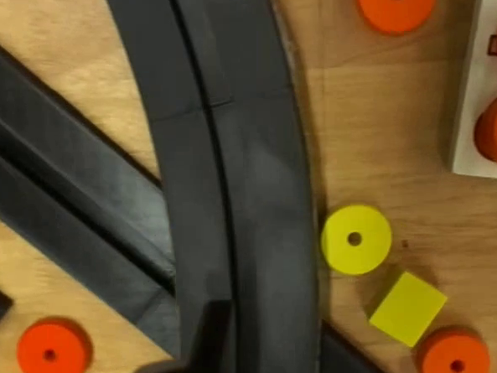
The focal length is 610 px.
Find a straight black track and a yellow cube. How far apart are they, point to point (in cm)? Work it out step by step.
Straight black track: pixel (56, 180), depth ≈ 31.2 cm
Yellow cube: pixel (408, 309), depth ≈ 31.7 cm
Difference in the image plane ≈ 19.1 cm
Depth difference = 31.7 - 31.2 = 0.5 cm
Total distance = √(difference in the image plane² + depth difference²) = √(19.1² + 0.5²) = 19.1 cm
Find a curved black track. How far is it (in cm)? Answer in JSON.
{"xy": [241, 146], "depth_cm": 26.8}
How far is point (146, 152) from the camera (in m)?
0.317
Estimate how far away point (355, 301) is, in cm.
33.1
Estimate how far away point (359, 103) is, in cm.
30.7
